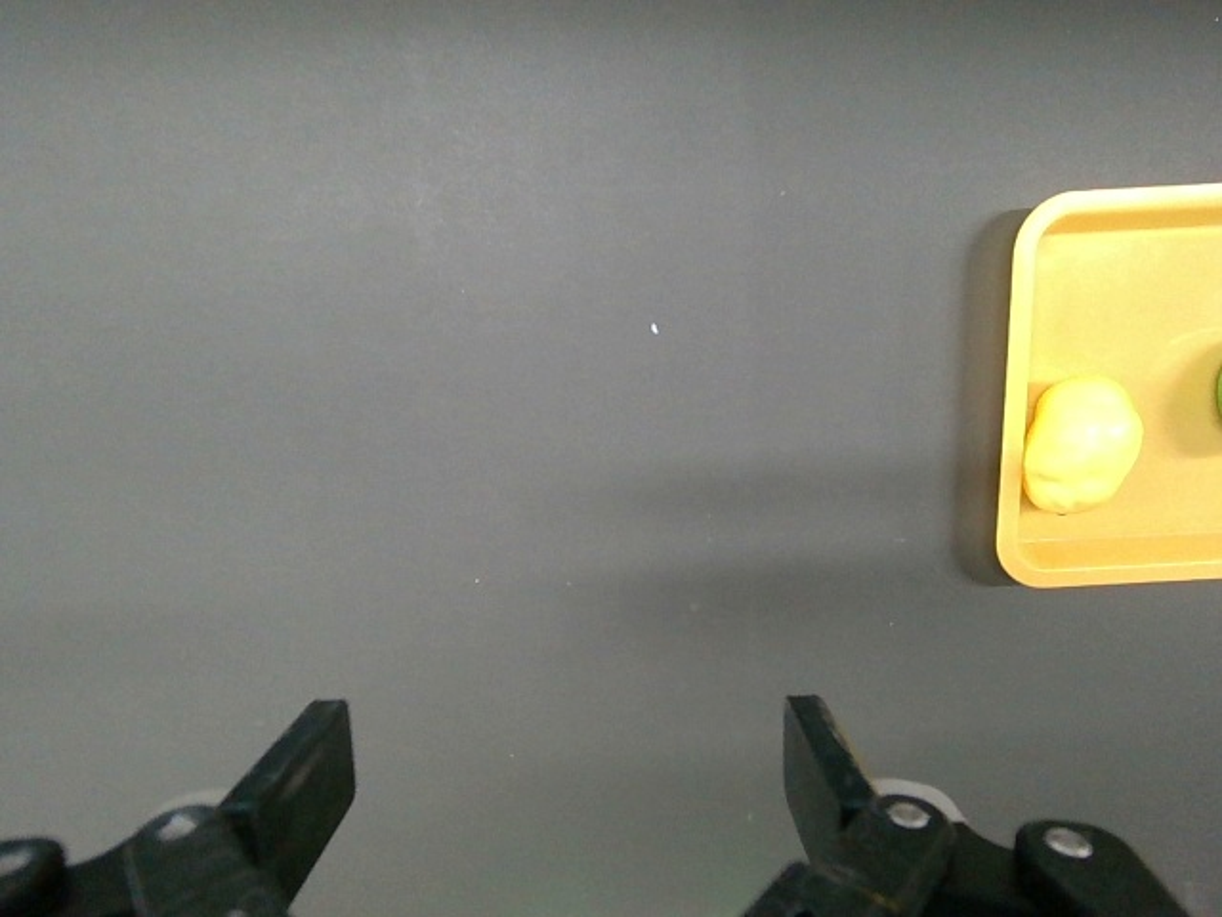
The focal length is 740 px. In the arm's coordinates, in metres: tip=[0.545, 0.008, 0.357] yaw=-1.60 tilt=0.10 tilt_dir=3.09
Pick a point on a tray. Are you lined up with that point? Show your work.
Tray: at (1012, 383)
Where the gripper would land: (603, 460)
Offset right in the picture ≈ 0.270 m
Offset up in the picture ≈ 0.052 m
Picture right, in the arm's axes = (cos(yaw), sin(yaw)) = (cos(-1.60), sin(-1.60)) = (-0.029, -1.000)
Picture up, in the arm's axes = (-sin(yaw), cos(yaw)) = (1.000, -0.029)
Move = offset right × picture right + offset up × picture up = 0.270 × (-0.029, -1.000) + 0.052 × (1.000, -0.029) = (0.044, -0.272) m
Target = tip + move = (0.545, 0.008) + (0.044, -0.272) = (0.589, -0.264) m
Length of the move = √(0.044² + (-0.272)²) = 0.276 m
Lined up (within 0.02 m)? 0.276 ≥ 0.02, so no
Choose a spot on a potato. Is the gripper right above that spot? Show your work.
Potato: at (1081, 444)
Where the gripper would land: (603, 460)
Offset right in the picture ≈ 0.304 m
Offset up in the picture ≈ 0.015 m
Picture right, in the arm's axes = (cos(yaw), sin(yaw)) = (cos(-1.60), sin(-1.60)) = (-0.029, -1.000)
Picture up, in the arm's axes = (-sin(yaw), cos(yaw)) = (1.000, -0.029)
Move = offset right × picture right + offset up × picture up = 0.304 × (-0.029, -1.000) + 0.015 × (1.000, -0.029) = (0.006, -0.304) m
Target = tip + move = (0.545, 0.008) + (0.006, -0.304) = (0.551, -0.296) m
Length of the move = √(0.006² + (-0.304)²) = 0.304 m
Lined up (within 0.02 m)? 0.304 ≥ 0.02, so no
